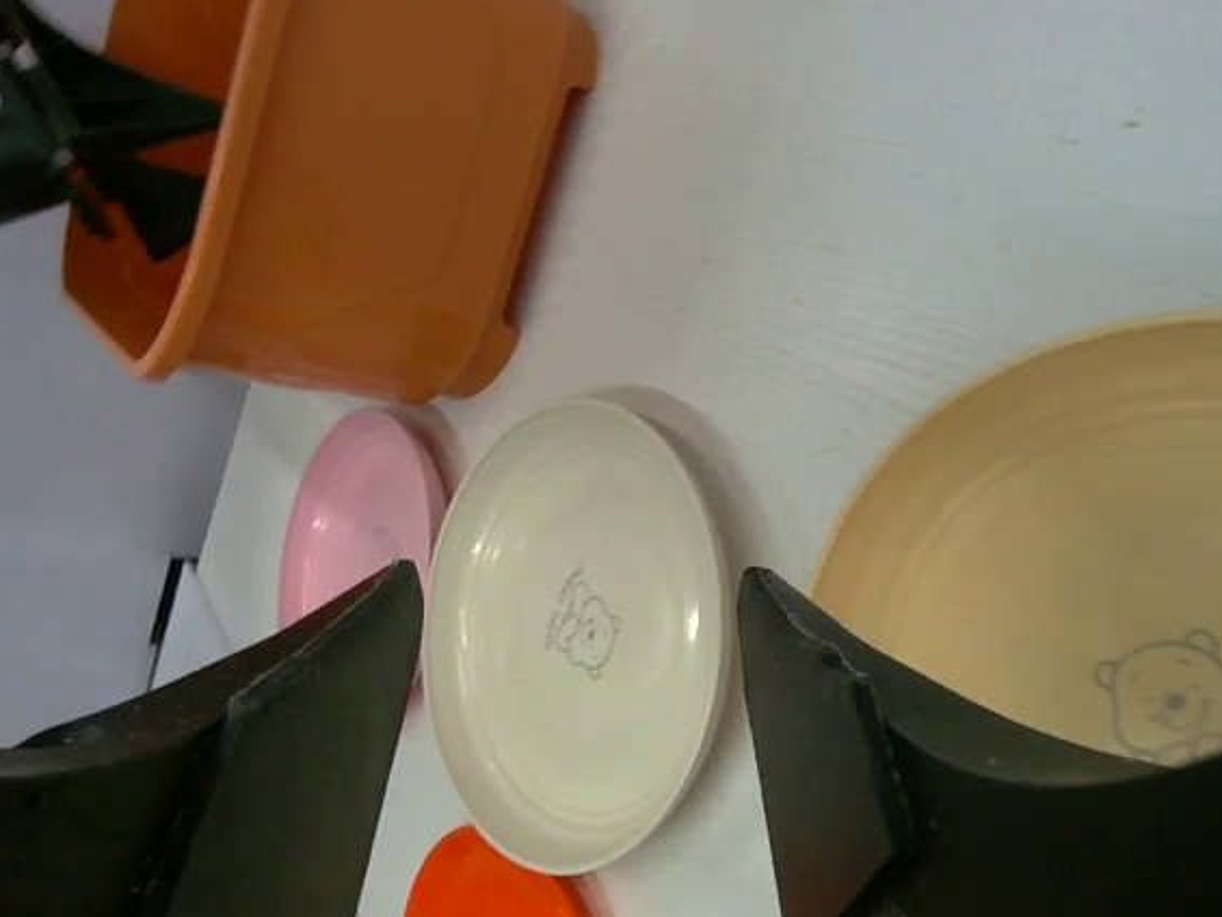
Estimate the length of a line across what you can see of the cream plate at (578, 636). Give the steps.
Physical size ≈ 19.6 cm
Edge pixels: (576, 401), (576, 872)
Size in the image = 872 − 401 = 471 px
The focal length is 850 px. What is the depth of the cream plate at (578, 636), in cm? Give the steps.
Distance from the camera = focal length × physical size / size in the image = 850 × 19.6 / 471 = 35.4 cm
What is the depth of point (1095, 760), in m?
0.074
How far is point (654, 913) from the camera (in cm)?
32.8
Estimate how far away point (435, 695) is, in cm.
42.2
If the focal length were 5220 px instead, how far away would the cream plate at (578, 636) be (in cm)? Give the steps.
Distance from the camera = focal length × physical size / size in the image = 5220 × 19.6 / 471 = 217.2 cm
